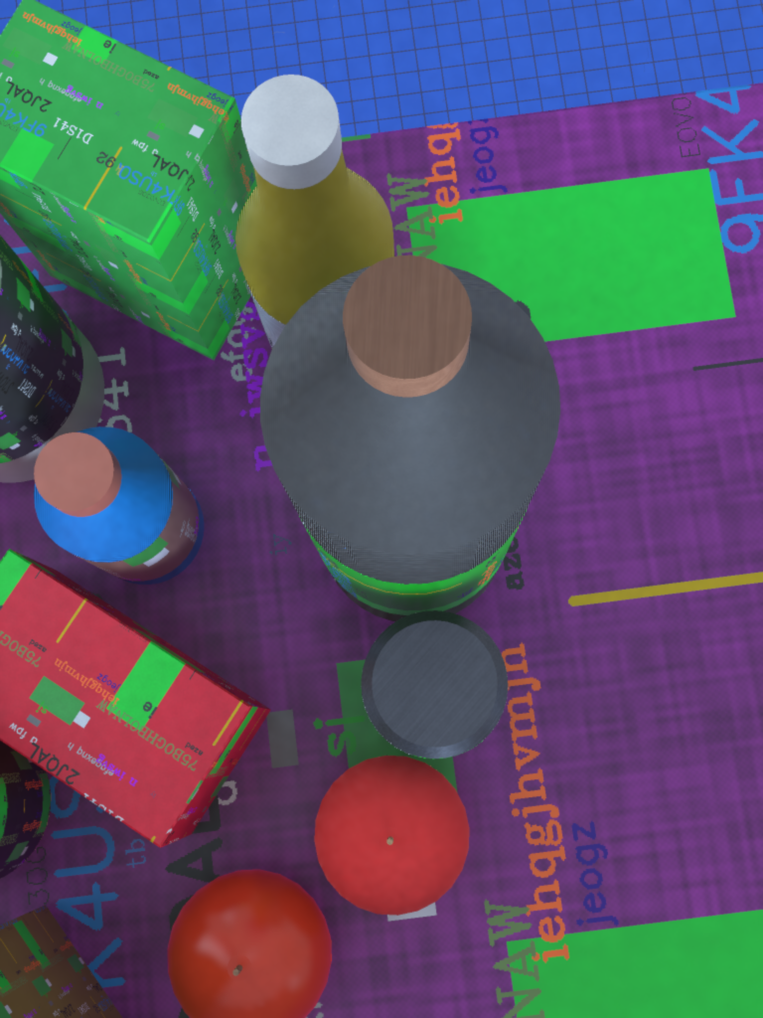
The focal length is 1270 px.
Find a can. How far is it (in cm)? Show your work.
Location: (434, 684)
Opposite edges: (434, 610), (434, 758)
Apparent size = 758 - 610 = 148 px
True size ≈ 5.2 cm
Distance = focal length · true size / apparent size = 1270 · 5.2 / 148 = 44.6 cm
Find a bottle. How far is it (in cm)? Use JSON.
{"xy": [410, 429], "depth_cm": 32.3}
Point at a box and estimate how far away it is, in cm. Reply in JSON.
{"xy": [123, 176], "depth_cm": 47.4}
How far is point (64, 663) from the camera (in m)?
0.52
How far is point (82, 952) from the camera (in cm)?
57.1
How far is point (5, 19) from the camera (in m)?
1.46
